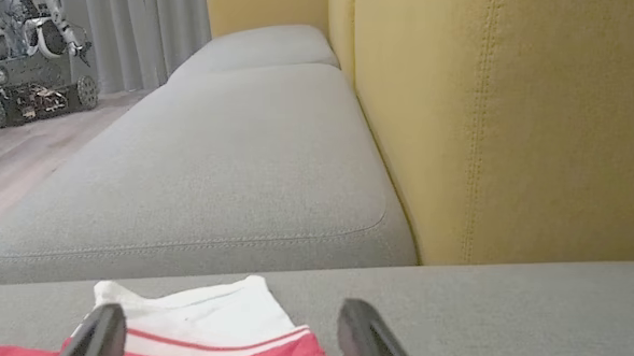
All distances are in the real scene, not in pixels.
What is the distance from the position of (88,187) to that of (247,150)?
0.23 metres

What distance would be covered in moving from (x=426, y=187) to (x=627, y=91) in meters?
0.20

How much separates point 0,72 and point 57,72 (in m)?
0.33

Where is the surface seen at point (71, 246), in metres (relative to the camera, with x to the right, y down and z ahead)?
(-0.288, 0.077, 0.588)

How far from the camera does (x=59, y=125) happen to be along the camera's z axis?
2.89m

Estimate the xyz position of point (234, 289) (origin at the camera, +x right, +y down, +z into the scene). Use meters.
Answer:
(-0.063, 0.085, 0.396)

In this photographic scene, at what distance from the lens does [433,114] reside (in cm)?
58.1

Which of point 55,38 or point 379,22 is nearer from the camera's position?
point 379,22

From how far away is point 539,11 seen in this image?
47.1cm

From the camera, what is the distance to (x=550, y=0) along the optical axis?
1.533 ft

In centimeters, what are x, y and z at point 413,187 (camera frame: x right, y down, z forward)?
(11.3, 1.4, 67.2)

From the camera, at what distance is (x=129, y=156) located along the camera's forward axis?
0.80 meters

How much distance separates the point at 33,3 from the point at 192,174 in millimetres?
3070

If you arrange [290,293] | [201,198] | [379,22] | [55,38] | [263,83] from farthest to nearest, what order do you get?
[55,38]
[263,83]
[379,22]
[201,198]
[290,293]

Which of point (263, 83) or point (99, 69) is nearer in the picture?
point (263, 83)

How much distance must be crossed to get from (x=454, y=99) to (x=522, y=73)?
0.06 meters

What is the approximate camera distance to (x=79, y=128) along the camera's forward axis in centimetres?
278.2

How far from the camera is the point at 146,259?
22.77 inches

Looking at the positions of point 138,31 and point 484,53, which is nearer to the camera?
point 484,53

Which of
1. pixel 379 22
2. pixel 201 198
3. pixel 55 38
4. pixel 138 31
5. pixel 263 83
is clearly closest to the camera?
pixel 201 198

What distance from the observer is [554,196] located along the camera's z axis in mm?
511

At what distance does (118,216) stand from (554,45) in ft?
1.54

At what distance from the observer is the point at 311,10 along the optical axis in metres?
2.75
